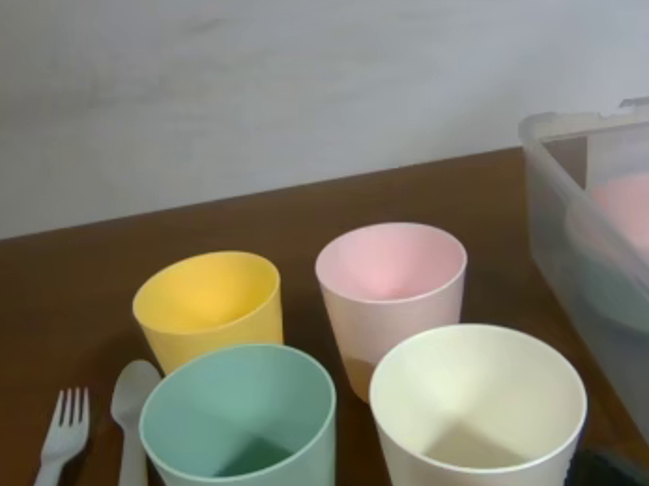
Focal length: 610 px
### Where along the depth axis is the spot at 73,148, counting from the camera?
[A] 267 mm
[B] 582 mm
B

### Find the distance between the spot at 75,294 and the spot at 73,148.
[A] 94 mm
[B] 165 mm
B

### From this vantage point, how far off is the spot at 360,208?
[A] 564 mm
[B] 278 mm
A

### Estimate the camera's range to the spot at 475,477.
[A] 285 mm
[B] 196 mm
B

